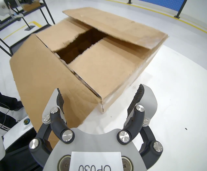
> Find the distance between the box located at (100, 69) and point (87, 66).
Looks like 0.030 m.
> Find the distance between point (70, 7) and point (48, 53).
Looks like 3.479 m.
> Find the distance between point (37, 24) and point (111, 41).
Looks like 2.934 m.
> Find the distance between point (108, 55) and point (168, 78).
Looks like 0.302 m.
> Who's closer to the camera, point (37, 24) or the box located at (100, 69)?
It looks like the box located at (100, 69) is nearer.
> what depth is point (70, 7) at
About 2.490 m.
